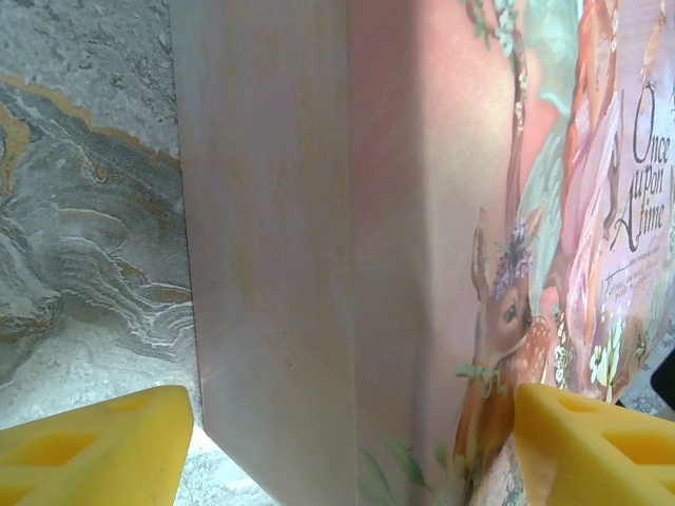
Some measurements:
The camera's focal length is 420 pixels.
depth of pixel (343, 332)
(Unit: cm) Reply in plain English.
Pixel (343, 332) has a depth from the camera of 7.3 cm.
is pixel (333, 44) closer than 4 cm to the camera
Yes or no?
No
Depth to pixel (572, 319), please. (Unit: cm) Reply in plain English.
The z-distance from the camera to pixel (572, 319) is 11.2 cm.
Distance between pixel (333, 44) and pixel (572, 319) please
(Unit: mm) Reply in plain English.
Between pixel (333, 44) and pixel (572, 319), the distance is 96 mm.
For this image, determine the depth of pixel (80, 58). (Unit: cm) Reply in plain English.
From the viewpoint of this photo, pixel (80, 58) is 9.8 cm away.
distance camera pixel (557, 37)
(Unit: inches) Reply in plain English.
The z-distance from the camera to pixel (557, 37) is 3.1 in.
